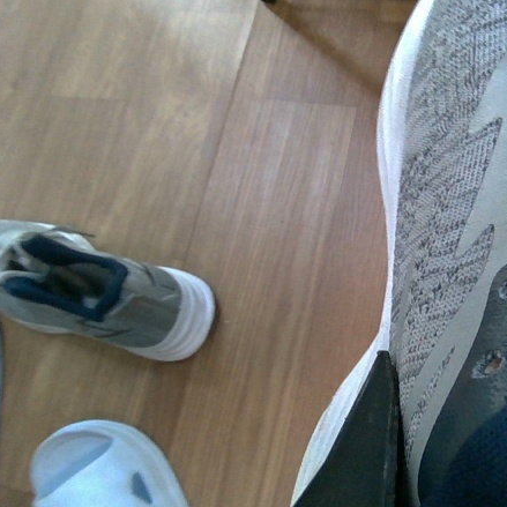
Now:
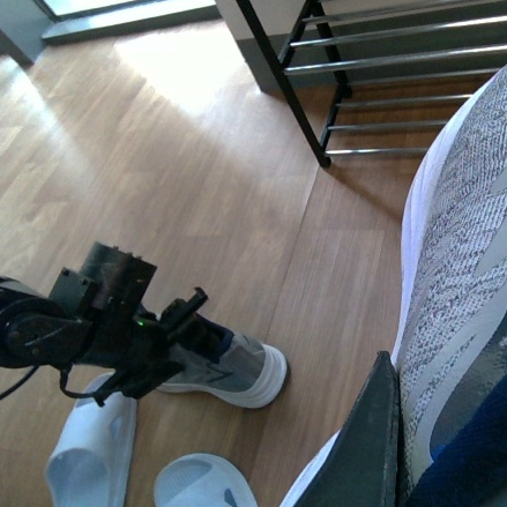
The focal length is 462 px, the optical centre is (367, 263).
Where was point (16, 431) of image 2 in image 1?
out of view
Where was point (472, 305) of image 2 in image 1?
moved
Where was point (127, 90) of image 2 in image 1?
out of view
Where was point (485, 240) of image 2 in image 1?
moved
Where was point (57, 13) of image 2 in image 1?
out of view
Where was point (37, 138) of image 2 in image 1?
out of view
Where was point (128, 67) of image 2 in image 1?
out of view
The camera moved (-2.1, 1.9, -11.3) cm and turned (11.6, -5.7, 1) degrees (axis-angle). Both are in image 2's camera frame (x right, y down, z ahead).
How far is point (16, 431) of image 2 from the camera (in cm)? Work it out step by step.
Same point in image 1: out of view, so can't triangulate
Estimated depth ≈ 71.9 cm
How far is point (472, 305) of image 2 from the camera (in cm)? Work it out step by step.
Same point in image 1: it moved, so can't triangulate
Estimated depth ≈ 8.6 cm
